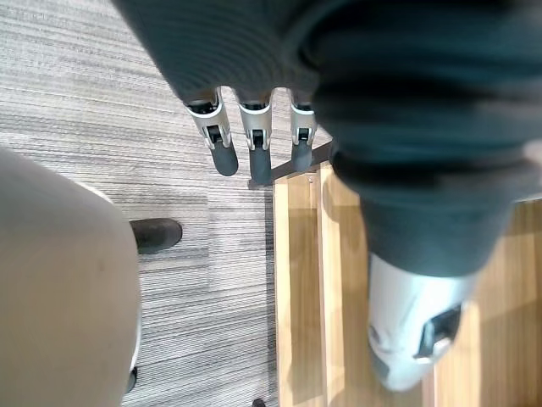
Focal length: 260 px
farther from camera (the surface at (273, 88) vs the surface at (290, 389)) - The surface at (290, 389).
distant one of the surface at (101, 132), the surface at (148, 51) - The surface at (101, 132).
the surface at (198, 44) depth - 0.06 m.
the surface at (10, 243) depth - 0.09 m.
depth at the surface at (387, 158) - 0.05 m.
